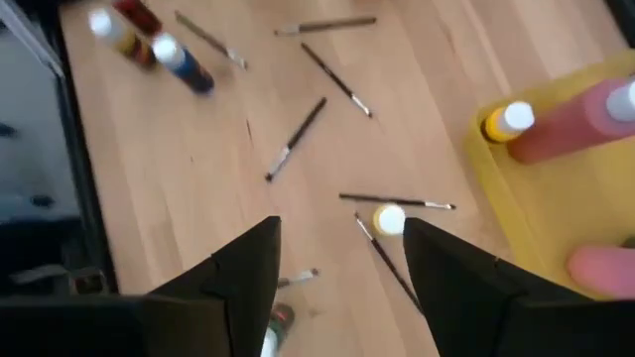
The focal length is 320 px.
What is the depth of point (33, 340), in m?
0.03
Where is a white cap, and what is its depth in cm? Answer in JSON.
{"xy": [620, 102], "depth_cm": 23.8}
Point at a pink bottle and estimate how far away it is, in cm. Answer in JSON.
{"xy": [591, 120], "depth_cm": 25.6}
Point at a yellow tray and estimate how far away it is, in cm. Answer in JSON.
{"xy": [561, 198], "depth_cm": 37.7}
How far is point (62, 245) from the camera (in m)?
0.43
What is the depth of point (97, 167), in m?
0.45
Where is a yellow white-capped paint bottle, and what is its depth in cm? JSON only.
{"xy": [510, 120], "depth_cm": 29.9}
